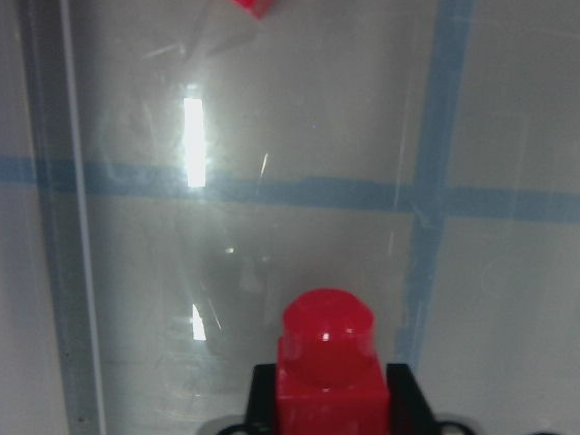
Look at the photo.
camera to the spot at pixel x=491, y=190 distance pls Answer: 16.8 cm.
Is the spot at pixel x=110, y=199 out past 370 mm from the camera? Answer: No.
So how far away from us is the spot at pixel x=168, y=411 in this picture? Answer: 19.6 cm.
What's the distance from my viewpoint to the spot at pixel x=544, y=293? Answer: 18.1 cm.
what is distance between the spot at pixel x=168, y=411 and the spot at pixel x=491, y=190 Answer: 15.3 cm.
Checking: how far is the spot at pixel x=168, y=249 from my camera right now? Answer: 17.5 cm.
